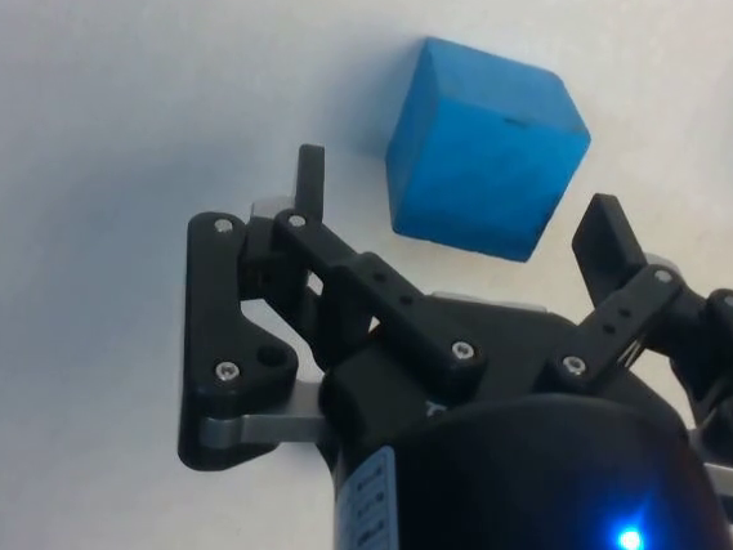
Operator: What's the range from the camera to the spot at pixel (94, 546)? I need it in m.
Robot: 0.441
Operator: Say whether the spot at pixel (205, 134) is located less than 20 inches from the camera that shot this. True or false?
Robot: True
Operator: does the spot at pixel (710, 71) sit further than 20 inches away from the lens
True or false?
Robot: False
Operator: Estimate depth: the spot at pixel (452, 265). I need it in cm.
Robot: 32.7
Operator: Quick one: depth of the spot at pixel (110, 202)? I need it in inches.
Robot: 12.0
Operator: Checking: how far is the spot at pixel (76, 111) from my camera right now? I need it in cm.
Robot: 28.3
